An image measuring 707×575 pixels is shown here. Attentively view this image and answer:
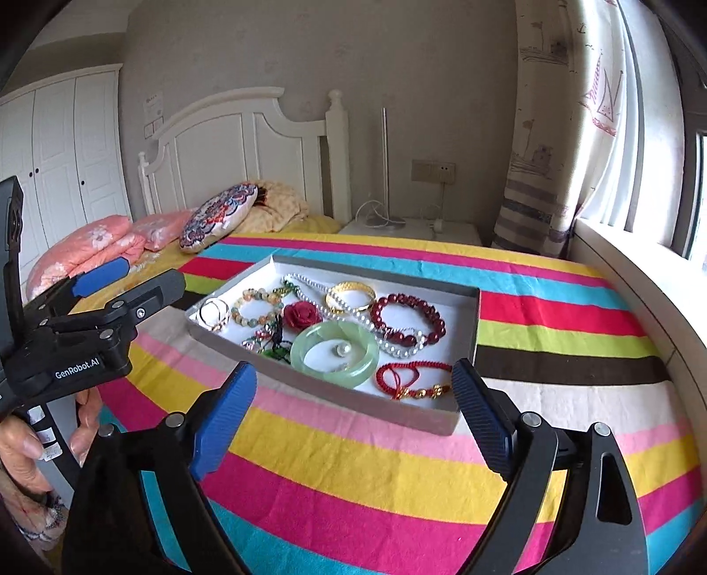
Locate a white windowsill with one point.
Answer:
[640,274]

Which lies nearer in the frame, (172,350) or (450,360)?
(450,360)

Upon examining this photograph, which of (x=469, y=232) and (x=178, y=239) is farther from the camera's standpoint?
(x=178, y=239)

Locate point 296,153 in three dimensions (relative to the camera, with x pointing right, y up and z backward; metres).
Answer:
(-0.255, 0.601, -1.053)

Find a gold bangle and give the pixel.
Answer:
[349, 287]

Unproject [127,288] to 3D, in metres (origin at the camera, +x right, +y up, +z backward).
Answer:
(-0.837, 0.015, -0.738)

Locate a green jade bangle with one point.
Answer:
[329,330]

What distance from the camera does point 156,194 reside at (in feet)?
4.646

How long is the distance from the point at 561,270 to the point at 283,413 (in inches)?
18.63

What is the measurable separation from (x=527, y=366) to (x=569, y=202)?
0.430m

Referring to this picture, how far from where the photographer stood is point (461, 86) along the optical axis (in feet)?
2.487

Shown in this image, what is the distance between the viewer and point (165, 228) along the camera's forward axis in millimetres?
1108

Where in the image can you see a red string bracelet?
(385, 377)

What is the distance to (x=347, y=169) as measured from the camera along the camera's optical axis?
1038mm

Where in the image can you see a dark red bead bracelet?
(385, 309)

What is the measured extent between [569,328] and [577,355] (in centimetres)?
4.9

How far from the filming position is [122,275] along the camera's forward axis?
0.561 ft

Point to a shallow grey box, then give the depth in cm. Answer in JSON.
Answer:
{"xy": [336, 394], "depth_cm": 19.2}

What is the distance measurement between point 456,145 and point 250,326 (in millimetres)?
994

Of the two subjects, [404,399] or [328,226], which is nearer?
[404,399]

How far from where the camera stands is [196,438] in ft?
0.202

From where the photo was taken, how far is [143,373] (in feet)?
0.735

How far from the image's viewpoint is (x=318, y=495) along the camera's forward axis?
0.139 meters
